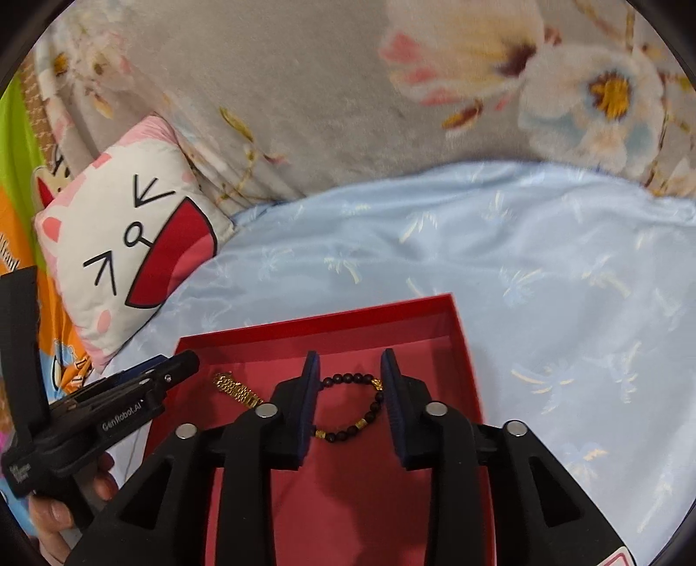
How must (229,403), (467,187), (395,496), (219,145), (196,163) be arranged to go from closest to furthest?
(395,496)
(229,403)
(467,187)
(219,145)
(196,163)

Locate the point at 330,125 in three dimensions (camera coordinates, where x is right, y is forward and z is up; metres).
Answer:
(-0.024, 0.287, 0.207)

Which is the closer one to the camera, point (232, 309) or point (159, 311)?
point (232, 309)

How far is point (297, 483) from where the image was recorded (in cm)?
15.3

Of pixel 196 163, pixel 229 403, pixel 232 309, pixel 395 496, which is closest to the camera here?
pixel 395 496

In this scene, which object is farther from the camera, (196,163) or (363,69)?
(196,163)

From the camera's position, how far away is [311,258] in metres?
0.295

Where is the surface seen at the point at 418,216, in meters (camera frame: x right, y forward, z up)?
(0.072, 0.268, 0.080)

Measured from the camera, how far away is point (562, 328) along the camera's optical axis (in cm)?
16.2

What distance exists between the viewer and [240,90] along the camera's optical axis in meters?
0.251

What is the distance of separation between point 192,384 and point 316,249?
19.9cm

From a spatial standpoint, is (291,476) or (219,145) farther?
(219,145)

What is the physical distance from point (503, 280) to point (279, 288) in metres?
0.229

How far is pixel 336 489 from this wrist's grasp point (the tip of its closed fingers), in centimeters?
9.6

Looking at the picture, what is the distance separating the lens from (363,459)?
0.510 feet

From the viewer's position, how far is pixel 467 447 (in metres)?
0.059

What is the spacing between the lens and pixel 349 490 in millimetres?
143

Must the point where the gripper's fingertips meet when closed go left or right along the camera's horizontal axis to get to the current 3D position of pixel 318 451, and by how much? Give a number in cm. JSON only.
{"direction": "left", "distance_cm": 2.3}

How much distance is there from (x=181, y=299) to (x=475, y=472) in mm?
406

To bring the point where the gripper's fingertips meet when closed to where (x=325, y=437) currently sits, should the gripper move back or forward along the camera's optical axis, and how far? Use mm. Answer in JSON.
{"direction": "forward", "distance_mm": 41}

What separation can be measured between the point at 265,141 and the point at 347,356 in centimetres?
31.0

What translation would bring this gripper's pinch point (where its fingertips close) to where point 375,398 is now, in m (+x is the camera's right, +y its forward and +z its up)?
(0.017, 0.052, -0.038)

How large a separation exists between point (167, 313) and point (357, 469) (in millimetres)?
350

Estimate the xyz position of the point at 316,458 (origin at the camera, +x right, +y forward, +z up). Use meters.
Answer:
(-0.024, 0.164, -0.117)

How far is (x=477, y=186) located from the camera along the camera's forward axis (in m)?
0.264

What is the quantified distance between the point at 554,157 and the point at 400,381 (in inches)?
13.09

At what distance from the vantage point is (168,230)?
0.330m
